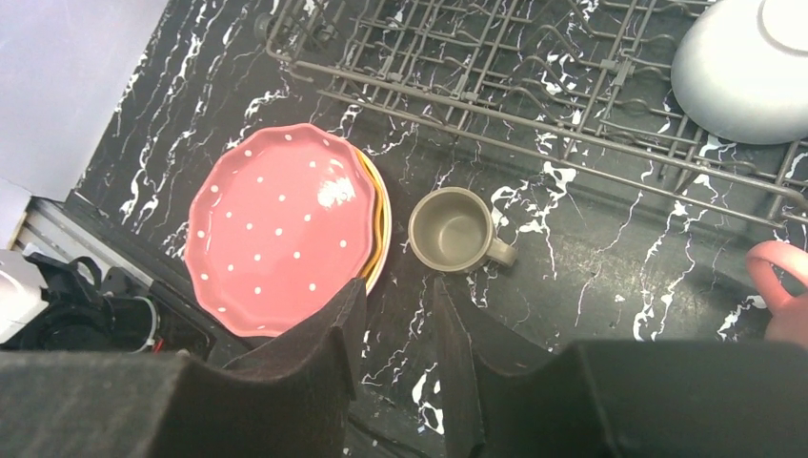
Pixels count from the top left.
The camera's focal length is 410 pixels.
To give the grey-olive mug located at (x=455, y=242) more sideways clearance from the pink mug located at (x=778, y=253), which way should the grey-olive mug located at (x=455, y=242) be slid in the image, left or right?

Left

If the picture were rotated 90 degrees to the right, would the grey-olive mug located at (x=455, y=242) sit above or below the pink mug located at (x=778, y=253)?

Above

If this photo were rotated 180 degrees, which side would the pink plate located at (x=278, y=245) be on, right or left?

Right

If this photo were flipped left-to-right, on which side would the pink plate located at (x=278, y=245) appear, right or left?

Right

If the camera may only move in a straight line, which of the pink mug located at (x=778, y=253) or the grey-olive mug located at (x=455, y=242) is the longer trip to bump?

The grey-olive mug

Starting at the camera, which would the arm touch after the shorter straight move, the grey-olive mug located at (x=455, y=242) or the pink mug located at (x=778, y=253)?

The pink mug

